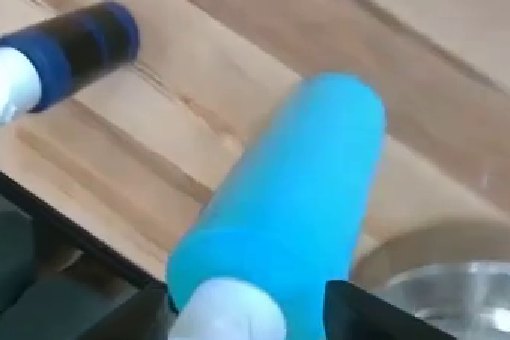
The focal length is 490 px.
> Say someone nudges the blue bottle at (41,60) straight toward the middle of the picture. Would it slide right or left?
right
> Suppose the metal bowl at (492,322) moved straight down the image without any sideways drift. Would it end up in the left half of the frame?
no
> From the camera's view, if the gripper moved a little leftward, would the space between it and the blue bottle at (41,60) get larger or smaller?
smaller
